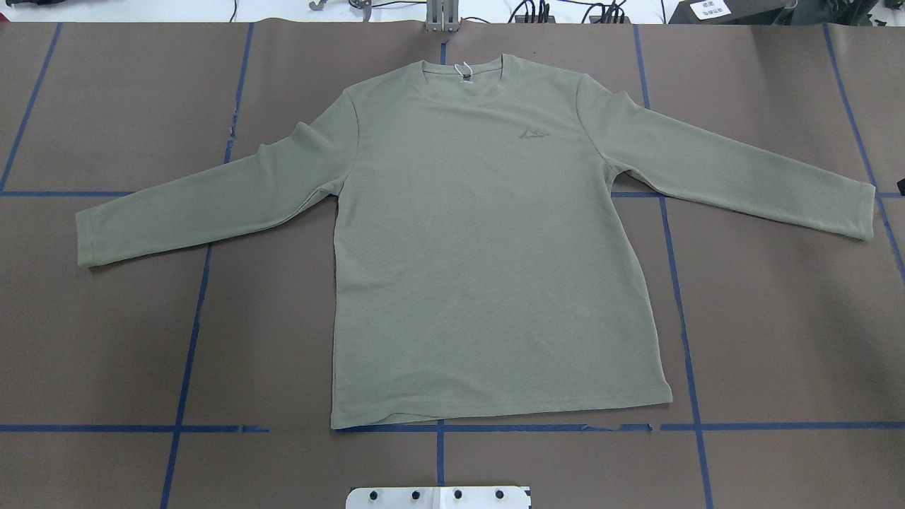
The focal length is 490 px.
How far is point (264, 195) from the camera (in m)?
0.89
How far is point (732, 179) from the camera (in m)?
0.91
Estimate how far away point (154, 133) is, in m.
0.94
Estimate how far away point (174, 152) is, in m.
0.93
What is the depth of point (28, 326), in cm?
79.8
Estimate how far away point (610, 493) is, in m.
0.73
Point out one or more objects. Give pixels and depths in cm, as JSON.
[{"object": "aluminium frame post", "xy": [441, 15], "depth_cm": 99.2}]
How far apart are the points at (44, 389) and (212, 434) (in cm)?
27.3
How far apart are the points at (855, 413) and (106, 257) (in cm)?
124.4
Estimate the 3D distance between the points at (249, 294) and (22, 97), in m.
0.63
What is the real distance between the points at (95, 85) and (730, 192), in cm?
123.5
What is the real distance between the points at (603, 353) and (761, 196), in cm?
42.6
